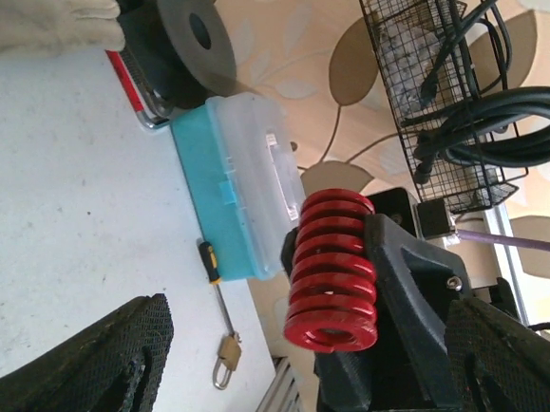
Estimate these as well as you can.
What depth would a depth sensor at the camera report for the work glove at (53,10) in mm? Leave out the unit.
349

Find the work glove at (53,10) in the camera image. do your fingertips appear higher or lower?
Lower

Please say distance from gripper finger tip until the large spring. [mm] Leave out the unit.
11

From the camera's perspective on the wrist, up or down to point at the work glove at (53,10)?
up

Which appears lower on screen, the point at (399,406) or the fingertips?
The point at (399,406)

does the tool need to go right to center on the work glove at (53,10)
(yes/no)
No

